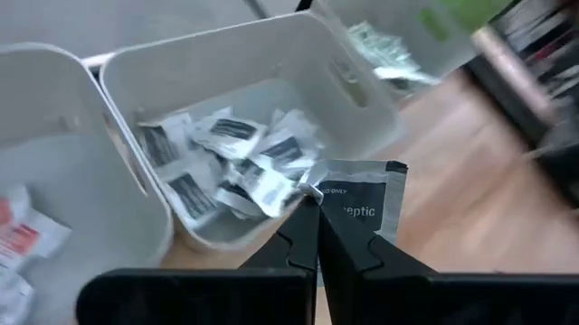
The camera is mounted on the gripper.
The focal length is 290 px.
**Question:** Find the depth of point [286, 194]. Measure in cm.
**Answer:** Around 23.4 cm.

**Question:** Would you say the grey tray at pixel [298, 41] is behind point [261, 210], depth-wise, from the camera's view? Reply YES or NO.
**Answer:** YES.

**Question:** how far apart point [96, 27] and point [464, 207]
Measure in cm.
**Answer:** Somewhere around 148.9 cm.

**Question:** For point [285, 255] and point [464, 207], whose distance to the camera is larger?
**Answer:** Point [464, 207], I'd say.

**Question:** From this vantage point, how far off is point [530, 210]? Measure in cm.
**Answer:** Around 41.6 cm.

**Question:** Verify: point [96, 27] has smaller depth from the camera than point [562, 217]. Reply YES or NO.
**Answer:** NO.

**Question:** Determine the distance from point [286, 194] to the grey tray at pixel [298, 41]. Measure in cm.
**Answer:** About 14.8 cm.

